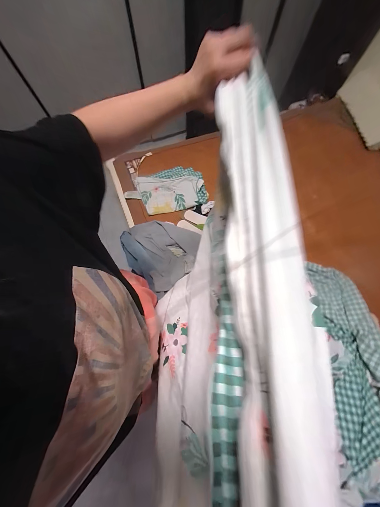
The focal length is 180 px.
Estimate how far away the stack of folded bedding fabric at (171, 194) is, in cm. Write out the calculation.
Edge pixels: (140, 199), (204, 183)
Physical span: about 40.1 cm
Apparent span = sqrt((204 - 140)^2 + (199 - 183)^2) = 66 px
Distance = focal length * physical span / apparent span = 180 * 40.1 / 66 = 109.4 cm
